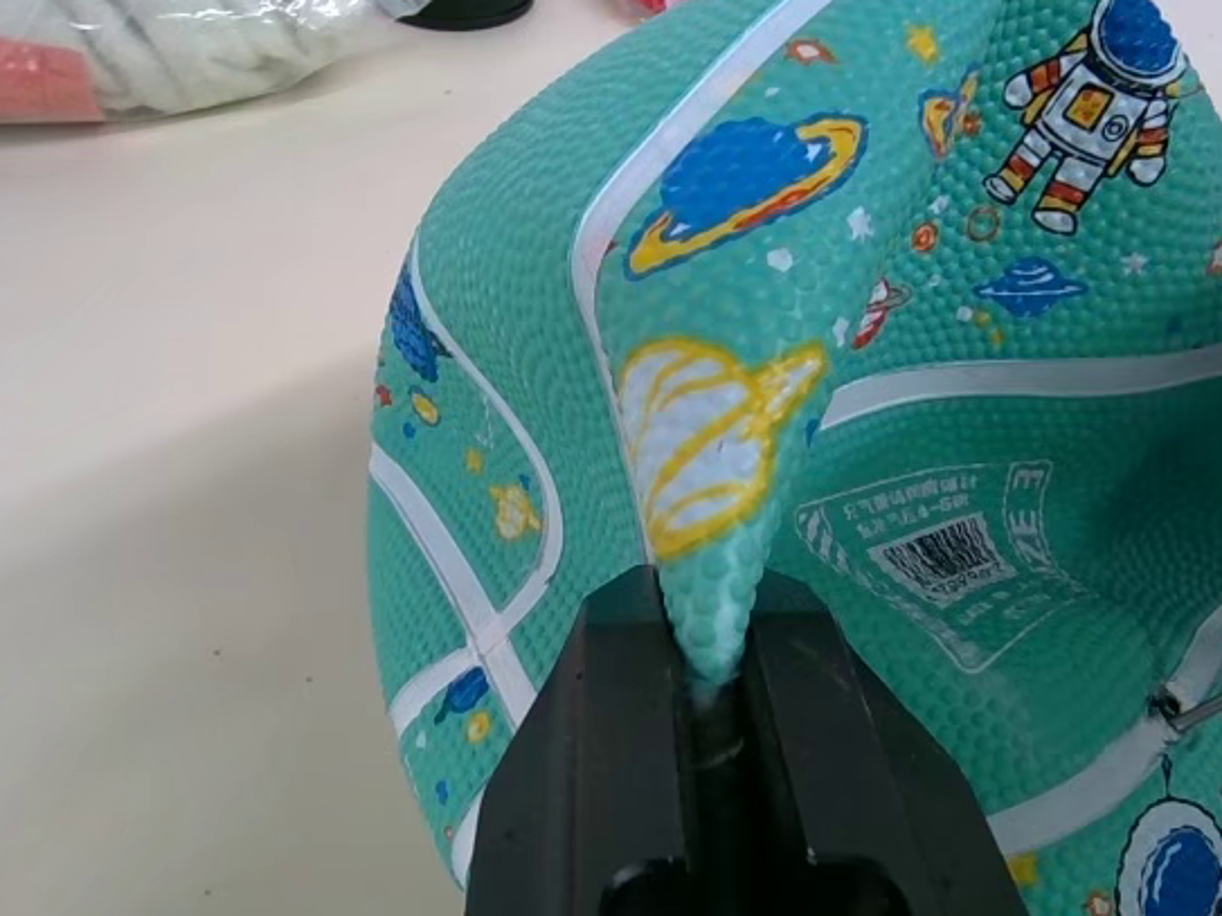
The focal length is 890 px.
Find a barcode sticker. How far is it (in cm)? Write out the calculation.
Location: (948, 559)
Edge pixels: (931, 530), (956, 600)
Size in pixels = √((956 - 931)² + (600 - 530)²) = 74 px
True size ≈ 1.2 cm
Distance = focal length · true size / size in pixels = 890 · 1.2 / 74 = 14.4 cm
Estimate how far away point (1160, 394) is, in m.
0.14
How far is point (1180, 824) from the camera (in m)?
0.11
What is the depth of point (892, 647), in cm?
12.5
